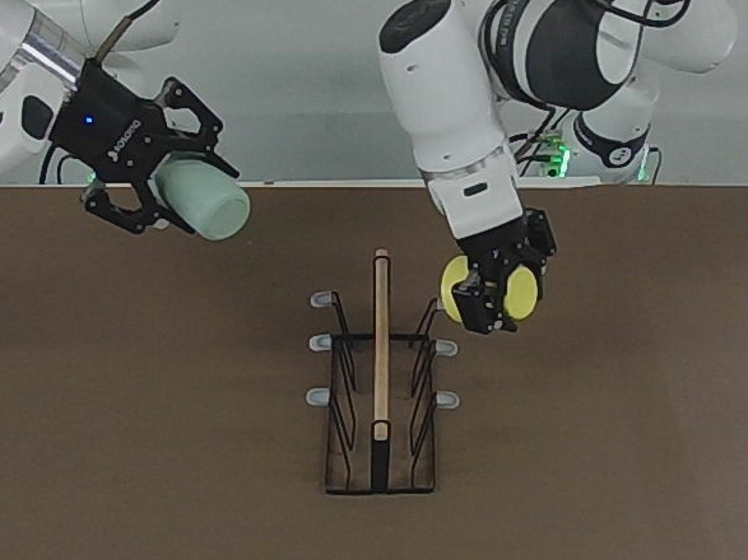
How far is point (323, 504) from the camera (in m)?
0.934
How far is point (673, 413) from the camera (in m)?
1.012
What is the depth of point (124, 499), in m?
0.931
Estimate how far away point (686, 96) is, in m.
1.904
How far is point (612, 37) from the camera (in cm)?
62.5
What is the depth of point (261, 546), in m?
0.900
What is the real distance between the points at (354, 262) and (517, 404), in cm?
32.1
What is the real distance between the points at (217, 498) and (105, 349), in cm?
27.7
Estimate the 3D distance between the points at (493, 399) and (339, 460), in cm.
21.9
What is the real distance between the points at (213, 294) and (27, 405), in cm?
28.4
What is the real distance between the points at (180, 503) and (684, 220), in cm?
85.0
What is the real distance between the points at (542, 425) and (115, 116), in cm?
63.1
